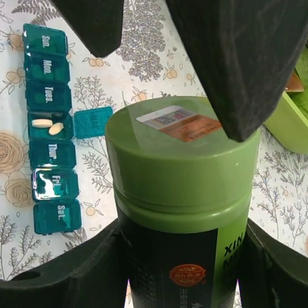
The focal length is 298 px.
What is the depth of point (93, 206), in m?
0.30
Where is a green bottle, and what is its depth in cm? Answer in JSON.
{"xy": [175, 224], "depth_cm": 8.9}
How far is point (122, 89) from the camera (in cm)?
34.5
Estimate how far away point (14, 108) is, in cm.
28.4
